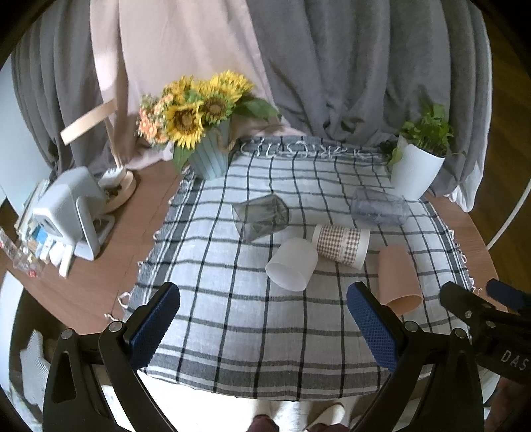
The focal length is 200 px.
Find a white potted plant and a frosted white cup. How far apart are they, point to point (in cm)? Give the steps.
White potted plant: at (421, 150), depth ~ 33.7 cm
Frosted white cup: at (292, 266), depth ~ 27.3 cm
Offset across the image ~ 39.2 cm
Depth offset = 33.7 - 27.3 = 6.4 cm
Distance = sqrt(offset across the image**2 + depth offset**2) = sqrt(39.2**2 + 6.4**2) = 39.7 cm
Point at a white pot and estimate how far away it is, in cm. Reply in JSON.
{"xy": [414, 173], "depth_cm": 39.2}
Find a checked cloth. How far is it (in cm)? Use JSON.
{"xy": [244, 336], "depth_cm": 26.7}
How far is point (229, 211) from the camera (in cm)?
43.8
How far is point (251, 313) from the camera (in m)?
0.29
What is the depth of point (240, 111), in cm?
47.1
